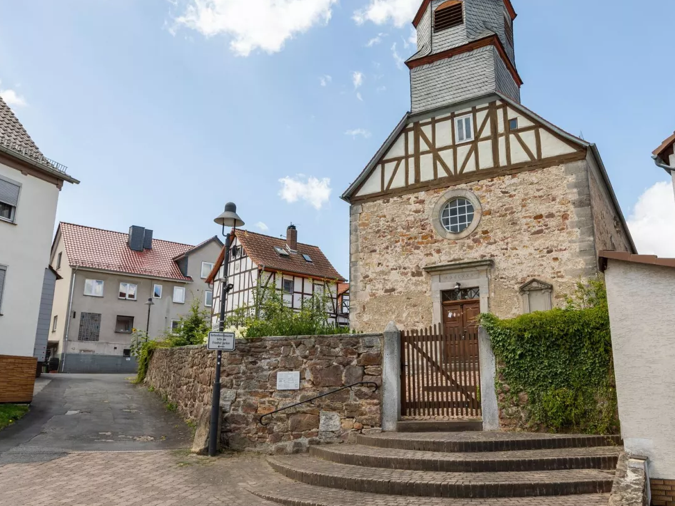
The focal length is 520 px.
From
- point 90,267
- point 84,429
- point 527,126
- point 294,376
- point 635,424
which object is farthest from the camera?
point 90,267

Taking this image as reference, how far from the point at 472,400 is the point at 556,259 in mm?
6321

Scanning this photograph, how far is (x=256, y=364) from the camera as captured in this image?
10.1 meters

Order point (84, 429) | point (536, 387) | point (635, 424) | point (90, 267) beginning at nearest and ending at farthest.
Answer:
point (635, 424)
point (536, 387)
point (84, 429)
point (90, 267)

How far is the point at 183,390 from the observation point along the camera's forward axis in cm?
1365

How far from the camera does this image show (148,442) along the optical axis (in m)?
10.8

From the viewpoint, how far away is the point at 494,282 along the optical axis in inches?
560

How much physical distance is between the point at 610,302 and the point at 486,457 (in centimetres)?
266

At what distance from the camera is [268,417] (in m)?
9.68

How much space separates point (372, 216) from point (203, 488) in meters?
11.0

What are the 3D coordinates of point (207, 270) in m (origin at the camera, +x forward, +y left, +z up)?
(38.51, 9.19, -1.29)

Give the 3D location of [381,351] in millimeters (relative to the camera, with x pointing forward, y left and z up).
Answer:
(9251, -811, -1784)

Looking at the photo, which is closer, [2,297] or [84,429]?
[84,429]

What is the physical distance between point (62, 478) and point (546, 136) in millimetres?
13572

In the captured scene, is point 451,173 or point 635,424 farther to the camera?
point 451,173

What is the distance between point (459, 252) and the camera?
49.0 feet

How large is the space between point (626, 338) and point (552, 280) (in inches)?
285

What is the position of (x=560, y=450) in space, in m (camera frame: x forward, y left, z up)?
(6.90, -3.15, -2.78)

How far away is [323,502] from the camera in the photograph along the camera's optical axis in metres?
6.05

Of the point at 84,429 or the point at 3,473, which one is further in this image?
the point at 84,429

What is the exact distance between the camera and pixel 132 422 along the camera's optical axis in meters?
12.9

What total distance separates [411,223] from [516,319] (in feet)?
26.1

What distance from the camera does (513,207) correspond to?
14306 millimetres
